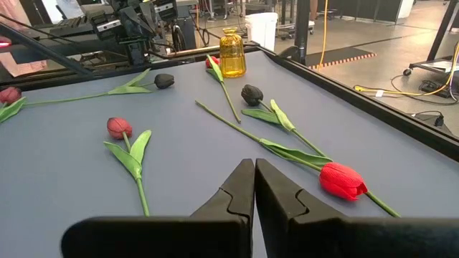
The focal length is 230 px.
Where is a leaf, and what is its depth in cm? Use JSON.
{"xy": [133, 165], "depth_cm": 30.4}
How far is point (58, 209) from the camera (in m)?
0.259
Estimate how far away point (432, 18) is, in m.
4.587
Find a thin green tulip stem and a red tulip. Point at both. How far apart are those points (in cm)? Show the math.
Thin green tulip stem: pixel (375, 199), depth: about 24.3 cm
Red tulip: pixel (341, 181), depth: about 24.4 cm
Offset in the image plane: about 4.0 cm
Depth offset = 24.4 - 24.3 = 0.1 cm
Straight-line distance = sqrt(offset in the image plane^2 + depth offset^2) = sqrt(4.0^2 + 0.1^2) = 4.0 cm
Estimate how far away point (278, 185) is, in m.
0.076
